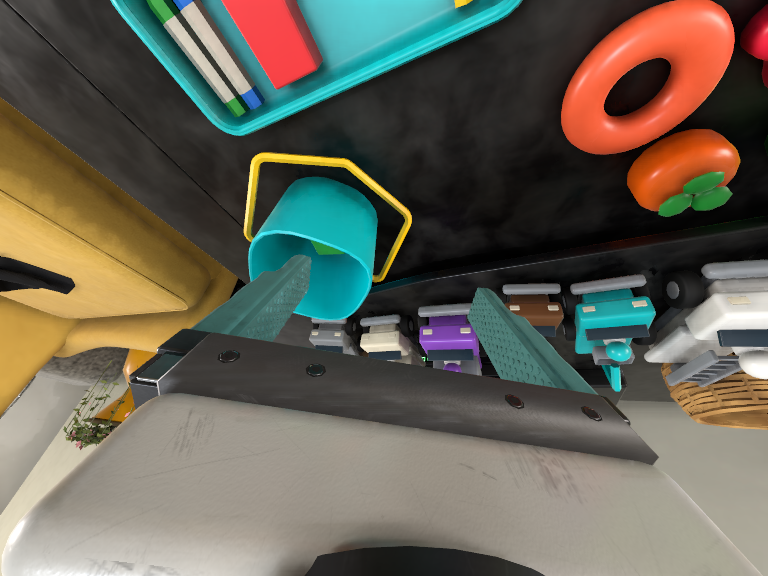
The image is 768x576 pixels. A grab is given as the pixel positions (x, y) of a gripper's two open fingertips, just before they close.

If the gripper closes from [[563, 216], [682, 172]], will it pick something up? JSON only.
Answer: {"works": false, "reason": "finger_hits_object"}

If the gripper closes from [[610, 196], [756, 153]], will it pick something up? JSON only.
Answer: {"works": true}

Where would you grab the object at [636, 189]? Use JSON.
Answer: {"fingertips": [[614, 193], [757, 140]]}

